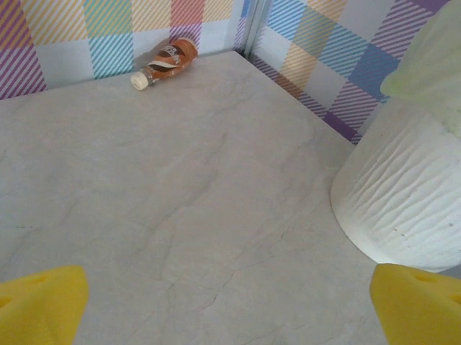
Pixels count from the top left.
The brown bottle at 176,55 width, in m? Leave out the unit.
0.047
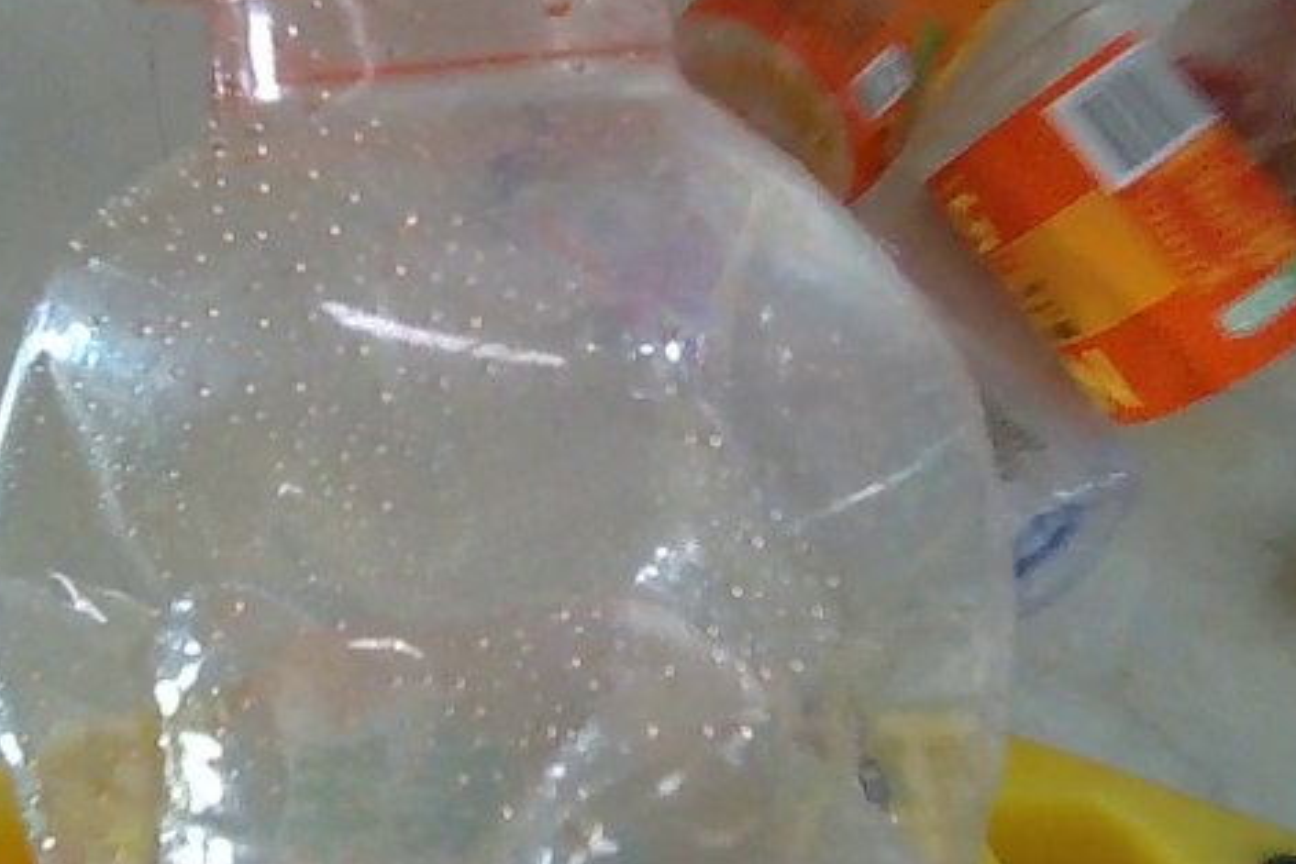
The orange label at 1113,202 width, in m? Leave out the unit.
0.074
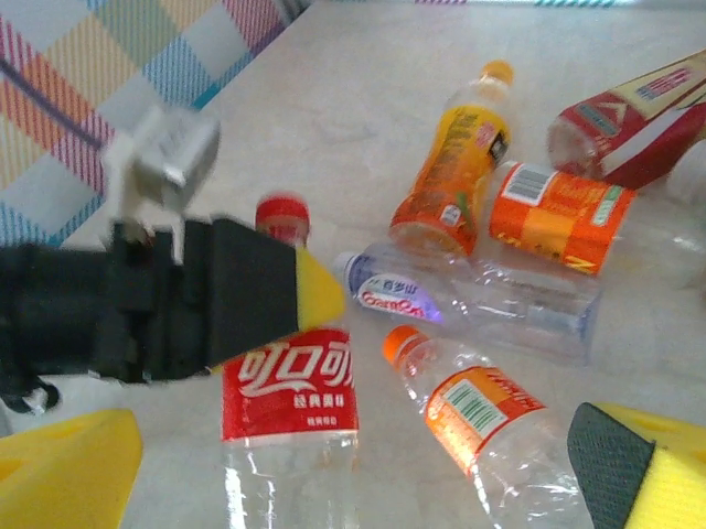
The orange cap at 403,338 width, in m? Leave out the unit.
0.019
